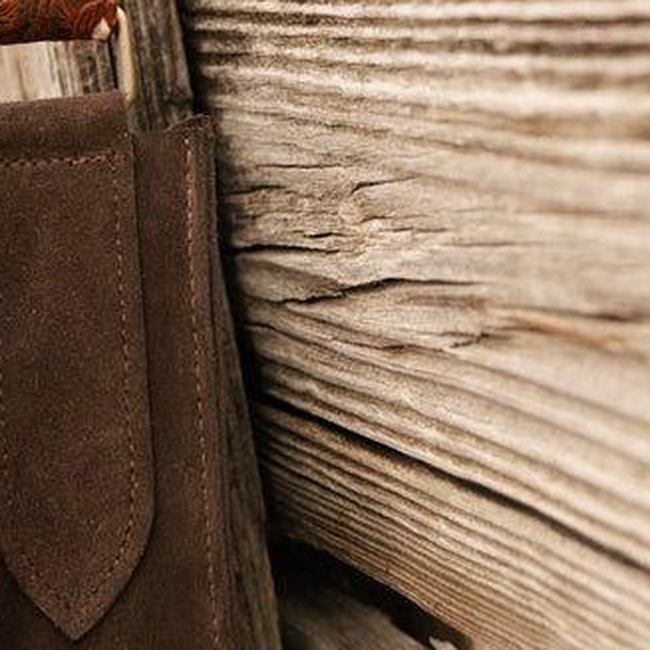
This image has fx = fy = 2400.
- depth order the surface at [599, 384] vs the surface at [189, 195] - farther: the surface at [189, 195]
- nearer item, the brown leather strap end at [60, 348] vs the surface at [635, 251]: the surface at [635, 251]
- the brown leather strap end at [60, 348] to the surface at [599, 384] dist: 0.129m
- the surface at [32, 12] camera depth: 0.534m
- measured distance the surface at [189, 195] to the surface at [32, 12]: 0.054m
